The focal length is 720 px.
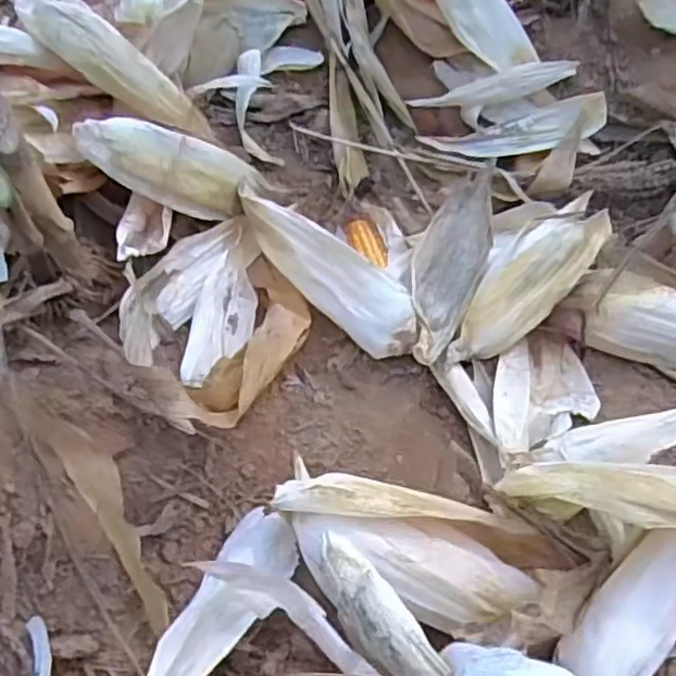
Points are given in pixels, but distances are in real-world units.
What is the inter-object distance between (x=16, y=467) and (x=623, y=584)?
1.534ft

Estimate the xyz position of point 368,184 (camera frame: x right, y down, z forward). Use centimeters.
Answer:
(3.8, -18.9, 87.9)

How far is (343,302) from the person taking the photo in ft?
2.22

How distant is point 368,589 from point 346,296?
32.3cm

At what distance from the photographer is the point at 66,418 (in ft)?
1.93

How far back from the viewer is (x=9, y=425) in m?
0.58

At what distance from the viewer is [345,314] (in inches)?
26.77

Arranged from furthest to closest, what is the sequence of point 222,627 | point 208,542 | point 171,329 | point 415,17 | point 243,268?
point 415,17 > point 243,268 > point 171,329 > point 208,542 > point 222,627

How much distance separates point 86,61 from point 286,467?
0.44 m

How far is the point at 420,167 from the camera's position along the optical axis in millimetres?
883

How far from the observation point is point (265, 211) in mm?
704

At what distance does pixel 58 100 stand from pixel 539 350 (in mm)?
530

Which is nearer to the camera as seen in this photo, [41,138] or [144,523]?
[144,523]

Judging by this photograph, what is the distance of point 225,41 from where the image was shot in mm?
905

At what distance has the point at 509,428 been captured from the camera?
0.65m

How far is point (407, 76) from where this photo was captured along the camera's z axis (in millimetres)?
942

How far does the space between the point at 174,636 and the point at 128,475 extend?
0.14 metres

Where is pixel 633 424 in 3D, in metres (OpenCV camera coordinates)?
(0.267, 0.078, 0.650)

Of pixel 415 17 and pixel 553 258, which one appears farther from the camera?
pixel 415 17

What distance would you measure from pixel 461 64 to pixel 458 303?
0.40 metres

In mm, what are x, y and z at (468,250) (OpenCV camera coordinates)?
(135, -90, 737)

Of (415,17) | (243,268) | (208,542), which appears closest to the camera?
(208,542)

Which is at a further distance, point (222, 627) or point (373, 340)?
point (373, 340)
